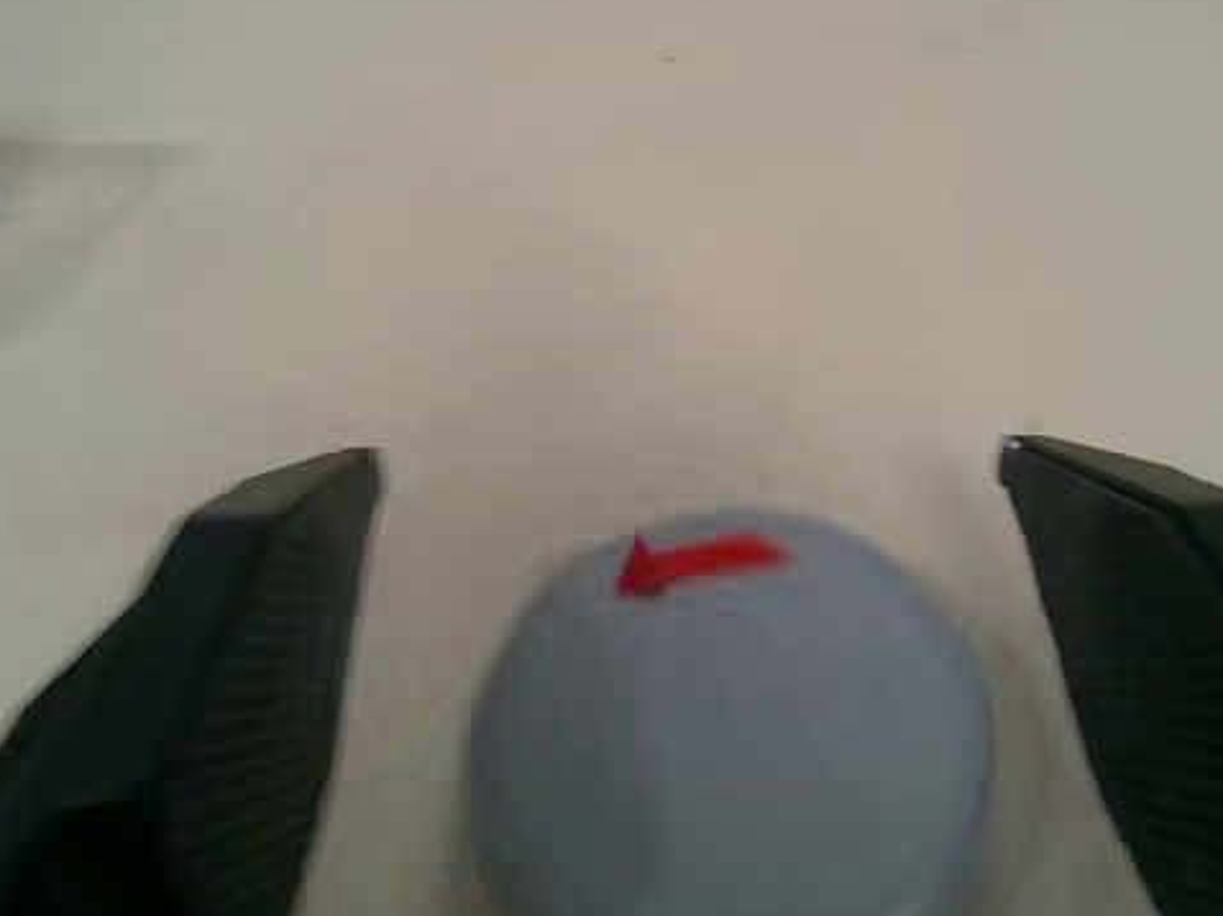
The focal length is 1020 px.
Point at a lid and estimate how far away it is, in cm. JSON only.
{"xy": [735, 753], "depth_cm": 8.9}
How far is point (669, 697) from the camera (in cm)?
9.3
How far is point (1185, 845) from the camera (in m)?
0.071
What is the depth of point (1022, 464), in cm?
9.6
